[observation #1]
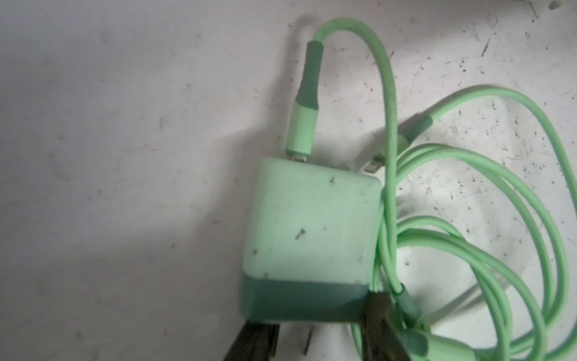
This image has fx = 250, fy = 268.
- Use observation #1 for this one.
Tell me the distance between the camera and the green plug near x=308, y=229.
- 0.08 m
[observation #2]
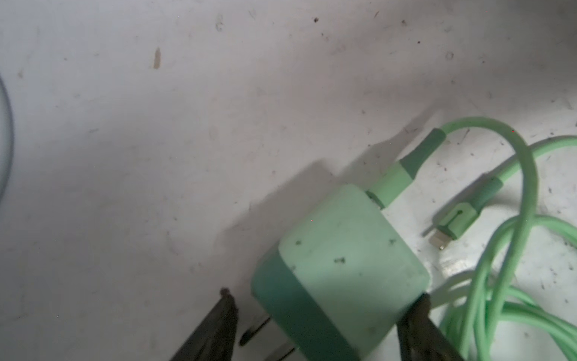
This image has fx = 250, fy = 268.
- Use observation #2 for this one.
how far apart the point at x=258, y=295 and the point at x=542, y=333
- 0.12 m
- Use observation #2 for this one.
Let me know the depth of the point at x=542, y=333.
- 0.10 m
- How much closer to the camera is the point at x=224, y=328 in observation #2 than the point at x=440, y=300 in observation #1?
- 0.03 m
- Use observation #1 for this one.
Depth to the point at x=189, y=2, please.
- 0.09 m
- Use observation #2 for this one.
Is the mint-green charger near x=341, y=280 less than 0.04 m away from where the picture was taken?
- No
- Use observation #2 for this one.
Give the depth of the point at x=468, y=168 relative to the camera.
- 0.10 m
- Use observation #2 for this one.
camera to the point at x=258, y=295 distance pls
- 0.08 m
